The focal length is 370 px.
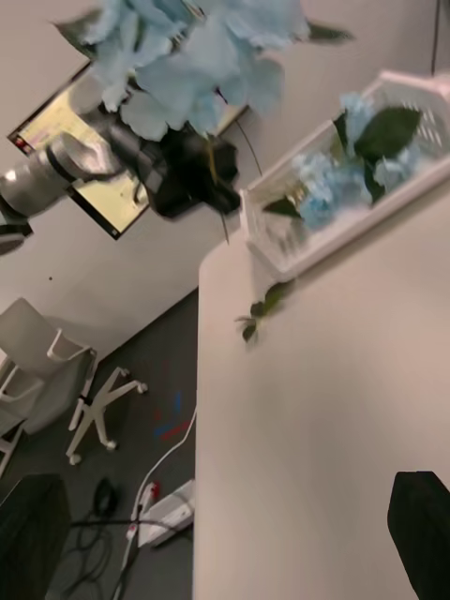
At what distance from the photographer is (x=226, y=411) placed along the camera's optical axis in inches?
22.71

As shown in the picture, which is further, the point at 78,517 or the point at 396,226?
the point at 78,517

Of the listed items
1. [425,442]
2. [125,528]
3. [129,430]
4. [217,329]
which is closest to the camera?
[425,442]

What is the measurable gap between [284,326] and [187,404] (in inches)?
57.35

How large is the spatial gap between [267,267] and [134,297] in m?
2.197

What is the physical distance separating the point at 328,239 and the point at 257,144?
1590 millimetres

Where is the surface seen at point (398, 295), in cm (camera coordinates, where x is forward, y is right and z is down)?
(49.0, 23.9, -0.7)

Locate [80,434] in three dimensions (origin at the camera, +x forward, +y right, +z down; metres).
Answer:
(2.390, -0.913, 0.870)

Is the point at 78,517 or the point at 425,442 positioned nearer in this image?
the point at 425,442

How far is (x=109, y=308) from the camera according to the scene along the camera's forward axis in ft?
9.128

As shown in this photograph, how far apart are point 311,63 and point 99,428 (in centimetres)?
233.4

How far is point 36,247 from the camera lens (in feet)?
7.960

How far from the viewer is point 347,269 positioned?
596 millimetres

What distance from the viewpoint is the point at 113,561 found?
1589mm

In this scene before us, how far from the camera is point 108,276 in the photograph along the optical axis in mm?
2597

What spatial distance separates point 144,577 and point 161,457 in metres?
0.494

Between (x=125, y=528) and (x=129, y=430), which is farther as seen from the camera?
(x=129, y=430)

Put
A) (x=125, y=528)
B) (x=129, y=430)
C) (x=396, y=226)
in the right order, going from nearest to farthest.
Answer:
1. (x=396, y=226)
2. (x=125, y=528)
3. (x=129, y=430)

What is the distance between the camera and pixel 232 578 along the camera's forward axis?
396 mm

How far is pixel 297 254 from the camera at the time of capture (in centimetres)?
70.5

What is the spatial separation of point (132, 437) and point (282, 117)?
1.946m

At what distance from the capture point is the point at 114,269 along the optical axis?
2.568 meters

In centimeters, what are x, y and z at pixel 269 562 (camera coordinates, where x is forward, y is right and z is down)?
(38.0, 5.1, 27.3)
